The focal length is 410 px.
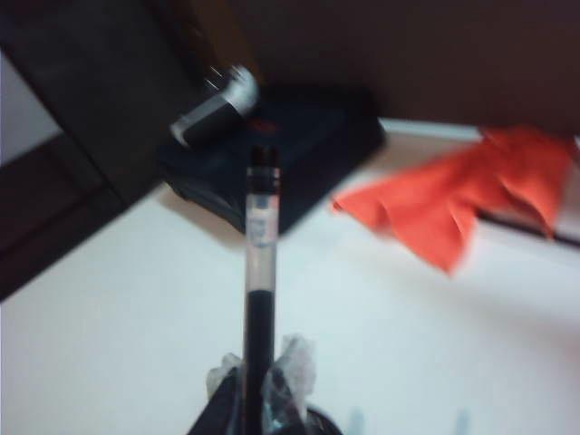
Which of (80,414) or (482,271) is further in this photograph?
(80,414)

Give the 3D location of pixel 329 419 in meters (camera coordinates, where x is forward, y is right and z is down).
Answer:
(0.346, 0.029, 0.170)

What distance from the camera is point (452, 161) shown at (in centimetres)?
48.9

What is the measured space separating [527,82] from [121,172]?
2.560 metres

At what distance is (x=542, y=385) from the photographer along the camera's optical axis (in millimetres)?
302

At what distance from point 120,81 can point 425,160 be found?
241.8cm

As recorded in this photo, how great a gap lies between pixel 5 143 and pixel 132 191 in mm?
753

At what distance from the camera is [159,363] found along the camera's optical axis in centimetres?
47.5

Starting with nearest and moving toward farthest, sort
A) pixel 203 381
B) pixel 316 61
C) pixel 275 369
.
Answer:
pixel 275 369 → pixel 203 381 → pixel 316 61

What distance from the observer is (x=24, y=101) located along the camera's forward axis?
2081 mm

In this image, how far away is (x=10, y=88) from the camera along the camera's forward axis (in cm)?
202.8

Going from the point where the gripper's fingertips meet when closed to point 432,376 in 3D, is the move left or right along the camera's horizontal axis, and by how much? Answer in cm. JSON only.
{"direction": "right", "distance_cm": 12.2}

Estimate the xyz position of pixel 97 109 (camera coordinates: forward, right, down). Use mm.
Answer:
(2451, -1170, -633)

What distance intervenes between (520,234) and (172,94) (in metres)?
2.682

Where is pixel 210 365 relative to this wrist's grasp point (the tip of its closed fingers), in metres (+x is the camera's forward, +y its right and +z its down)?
(0.348, -0.082, 0.123)

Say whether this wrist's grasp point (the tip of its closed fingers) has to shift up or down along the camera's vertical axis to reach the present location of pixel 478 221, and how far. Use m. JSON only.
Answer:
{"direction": "up", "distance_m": 0.031}

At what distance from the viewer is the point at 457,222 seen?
0.431 metres

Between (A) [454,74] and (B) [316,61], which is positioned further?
(B) [316,61]

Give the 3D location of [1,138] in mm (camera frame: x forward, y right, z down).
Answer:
(2055, -1463, -388)

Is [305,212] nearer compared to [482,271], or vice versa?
[482,271]

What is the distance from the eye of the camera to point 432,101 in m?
0.550

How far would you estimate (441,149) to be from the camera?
0.574 meters

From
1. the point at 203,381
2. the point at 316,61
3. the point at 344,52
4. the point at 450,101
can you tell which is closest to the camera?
the point at 203,381

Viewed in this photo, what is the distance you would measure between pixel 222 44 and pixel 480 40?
7.557 feet

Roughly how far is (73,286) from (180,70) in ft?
7.730

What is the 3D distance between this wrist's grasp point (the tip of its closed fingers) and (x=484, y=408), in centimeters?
27.8

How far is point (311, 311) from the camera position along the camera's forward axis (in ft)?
1.460
